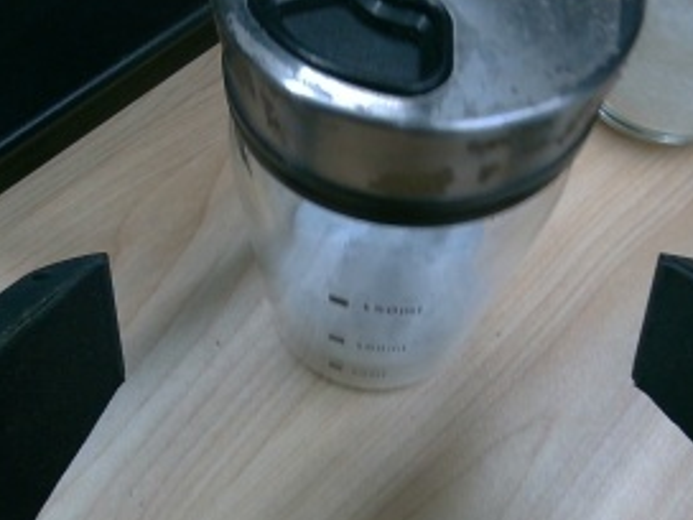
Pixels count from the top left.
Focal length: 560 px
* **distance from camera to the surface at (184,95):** 21.3 centimeters
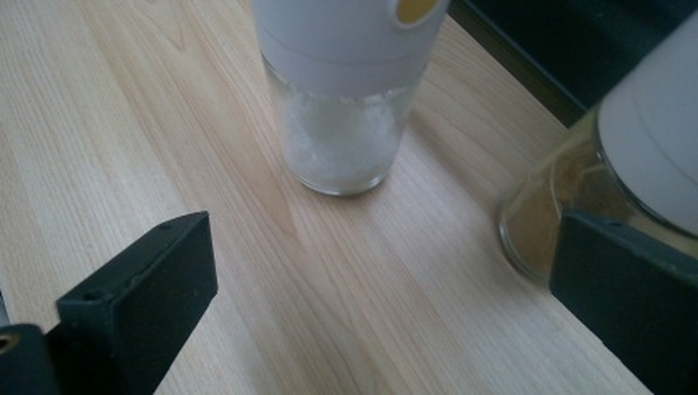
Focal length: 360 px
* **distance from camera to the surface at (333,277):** 18.1 centimeters
